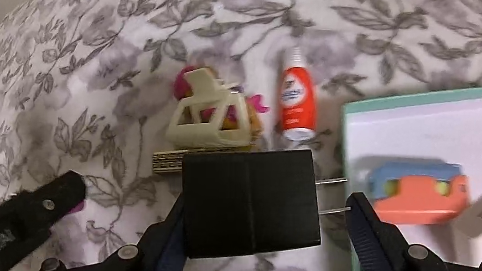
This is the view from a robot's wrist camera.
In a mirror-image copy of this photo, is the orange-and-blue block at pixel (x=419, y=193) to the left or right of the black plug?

left

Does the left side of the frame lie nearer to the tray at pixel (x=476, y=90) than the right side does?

no

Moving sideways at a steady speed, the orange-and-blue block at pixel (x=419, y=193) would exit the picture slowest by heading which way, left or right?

left

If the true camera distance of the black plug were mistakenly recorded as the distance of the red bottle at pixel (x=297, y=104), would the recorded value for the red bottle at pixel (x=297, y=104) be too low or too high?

too low

